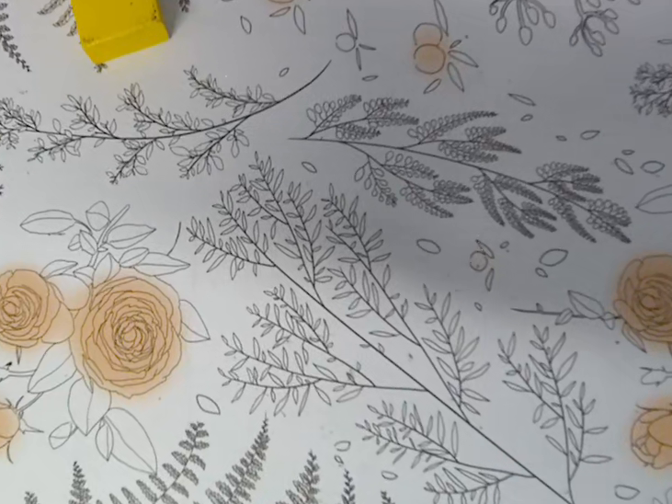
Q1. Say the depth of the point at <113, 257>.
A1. 21.1 cm

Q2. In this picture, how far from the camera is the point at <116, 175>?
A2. 21.4 cm

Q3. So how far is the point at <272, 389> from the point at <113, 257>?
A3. 7.1 cm

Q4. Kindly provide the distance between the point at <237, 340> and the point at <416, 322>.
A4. 6.0 cm

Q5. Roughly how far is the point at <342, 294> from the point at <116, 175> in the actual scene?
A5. 9.0 cm

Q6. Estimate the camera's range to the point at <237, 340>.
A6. 21.2 cm

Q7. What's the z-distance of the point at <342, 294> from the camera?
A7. 21.7 cm

